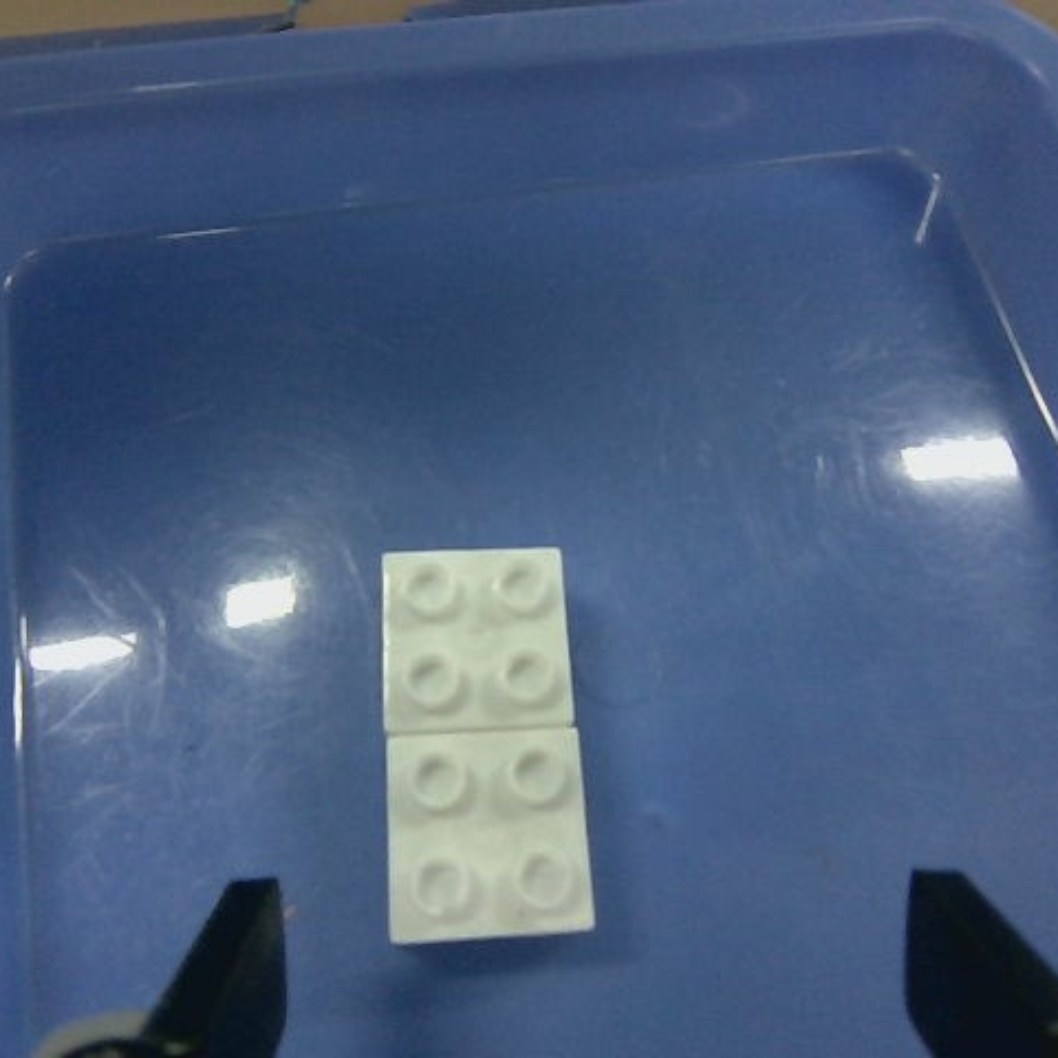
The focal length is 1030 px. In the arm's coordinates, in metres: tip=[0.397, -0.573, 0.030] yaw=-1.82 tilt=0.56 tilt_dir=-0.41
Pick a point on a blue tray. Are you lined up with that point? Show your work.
Blue tray: at (801, 314)
Going straight down, the gripper lands at: (578, 905)
Error right in the image ~ 0.060 m
Error up in the image ~ 0.132 m
Image right, in the arm's axes = (cos(yaw), sin(yaw)) = (cos(-1.82), sin(-1.82)) = (-0.247, -0.969)
Image up, in the arm's axes = (-sin(yaw), cos(yaw)) = (0.969, -0.247)
Move = error right * image right + error up * image up = 0.060 * (-0.247, -0.969) + 0.132 * (0.969, -0.247) = (0.113, -0.091) m
Goal = tip + move = (0.397, -0.573) + (0.113, -0.091) = (0.510, -0.664) m
Length of the move = sqrt(0.113**2 + (-0.091)**2) = 0.145 m
Lined up (within 0.02 m)? 0.145 >= 0.02, so no
